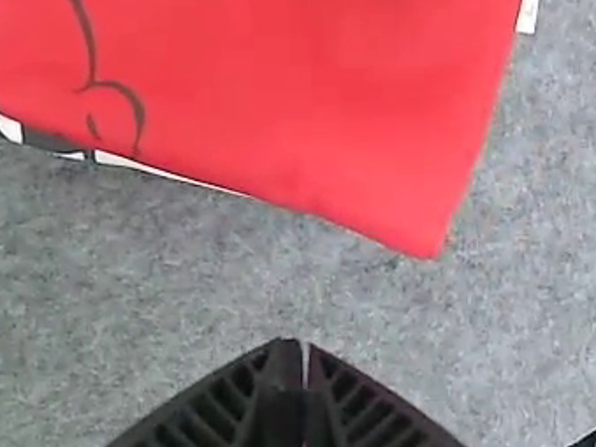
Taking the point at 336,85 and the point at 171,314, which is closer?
the point at 336,85

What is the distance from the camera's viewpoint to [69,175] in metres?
0.272

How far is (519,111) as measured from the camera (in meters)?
0.316

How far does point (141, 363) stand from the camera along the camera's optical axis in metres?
0.281

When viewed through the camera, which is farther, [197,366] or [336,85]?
[197,366]

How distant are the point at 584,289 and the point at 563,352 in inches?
1.10

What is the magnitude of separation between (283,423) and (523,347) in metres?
0.223

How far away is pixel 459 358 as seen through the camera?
31.4cm

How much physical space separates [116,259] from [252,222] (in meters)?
0.049

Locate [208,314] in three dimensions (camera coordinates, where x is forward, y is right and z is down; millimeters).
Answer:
(286, -32, 32)

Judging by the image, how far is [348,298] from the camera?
0.301 meters

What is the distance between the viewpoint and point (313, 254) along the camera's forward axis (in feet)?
0.974

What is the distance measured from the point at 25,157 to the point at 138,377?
0.084m

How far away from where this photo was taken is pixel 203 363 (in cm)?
28.7

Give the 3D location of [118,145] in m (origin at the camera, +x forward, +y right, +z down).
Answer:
(0.225, -0.050, -0.022)

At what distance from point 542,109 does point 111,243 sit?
0.175m

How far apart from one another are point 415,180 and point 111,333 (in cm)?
12.4

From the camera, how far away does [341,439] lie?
0.108 meters

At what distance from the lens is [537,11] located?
1.028 feet

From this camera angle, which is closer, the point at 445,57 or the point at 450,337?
the point at 445,57

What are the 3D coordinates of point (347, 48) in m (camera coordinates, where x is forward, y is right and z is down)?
(0.226, 0.014, -0.050)
